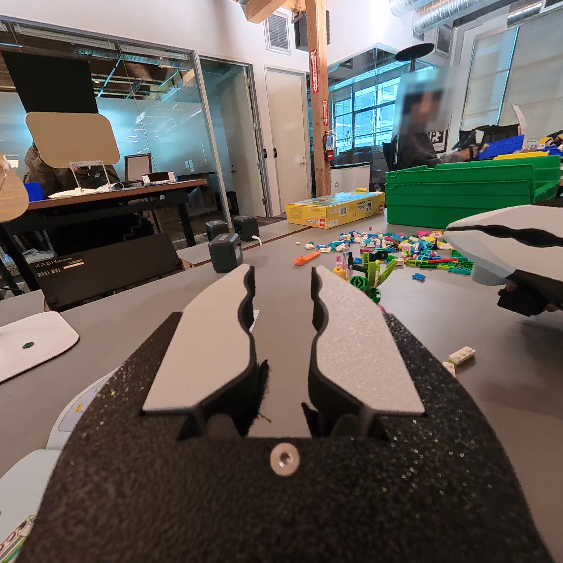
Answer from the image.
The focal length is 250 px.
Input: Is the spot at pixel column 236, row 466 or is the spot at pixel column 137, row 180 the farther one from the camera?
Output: spot at pixel column 137, row 180
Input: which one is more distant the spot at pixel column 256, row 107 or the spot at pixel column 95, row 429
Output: spot at pixel column 256, row 107
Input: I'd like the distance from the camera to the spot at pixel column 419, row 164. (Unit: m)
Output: 1.86
